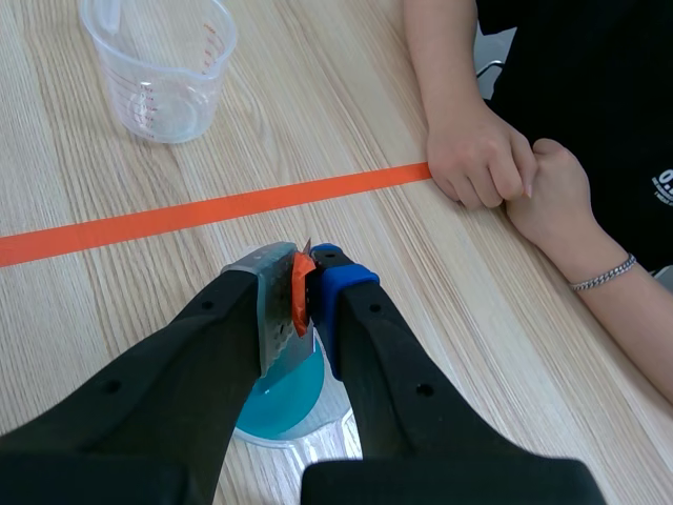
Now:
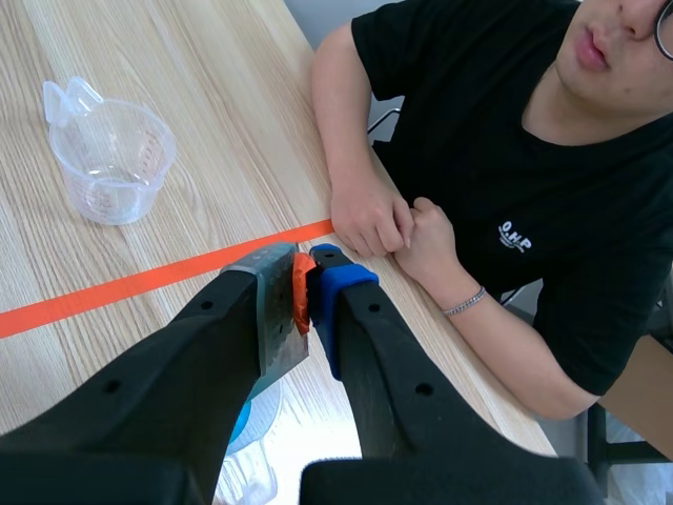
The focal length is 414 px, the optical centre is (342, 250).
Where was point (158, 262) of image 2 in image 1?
[214, 192]
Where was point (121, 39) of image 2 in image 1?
out of view
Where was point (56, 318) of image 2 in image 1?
[87, 245]
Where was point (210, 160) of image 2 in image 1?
[283, 84]
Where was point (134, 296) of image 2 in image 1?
[182, 229]
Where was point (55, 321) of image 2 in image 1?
[85, 249]
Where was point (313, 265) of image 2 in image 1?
on the gripper
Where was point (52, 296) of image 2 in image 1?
[84, 219]
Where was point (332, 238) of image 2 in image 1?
[428, 184]
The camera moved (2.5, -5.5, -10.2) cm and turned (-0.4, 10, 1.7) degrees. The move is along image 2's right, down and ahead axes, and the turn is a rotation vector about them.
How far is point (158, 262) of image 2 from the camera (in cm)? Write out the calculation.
Same point in image 1: (214, 192)
Lens distortion: small
With the camera's turn undone = (214, 192) rotated by (0.4, -10, -1.7) degrees = (127, 190)
Shift in y = 190 - 262 = -72 px
Pixels from centre = 190 - 250 = -60 px
Depth = (focal length × move down - pixels from centre × move ahead) / shift = (414 × (-5.5) - (-60) × (-10.2)) / (-72) = (-2277 - 612) / (-72) = -2889 / (-72) = 40.1 cm
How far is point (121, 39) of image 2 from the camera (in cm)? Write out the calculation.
Same point in image 1: out of view, so can't triangulate
Depth ≈ 49.7 cm
